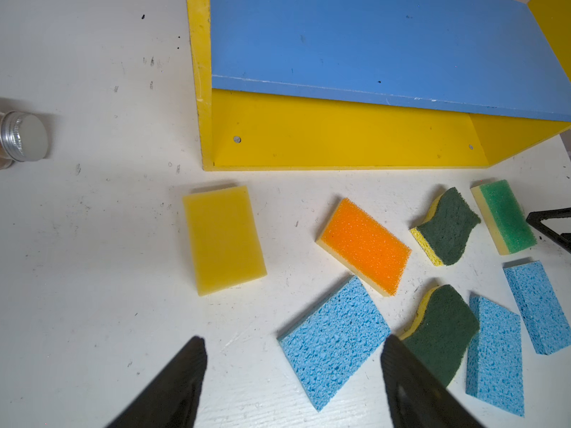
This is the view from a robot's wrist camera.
Please say whether the yellow foam sponge block @ column 223, row 237 appears left or right of the brownish bottle in the photo.
Right.
I need the image direction: is the yellow foam sponge block @ column 223, row 237 up or down from the brownish bottle in this shot?
Down.
Looking at this image, is the yellow foam sponge block @ column 223, row 237 too wide for a gripper whose fingers open to 1.1 inches?
Yep.
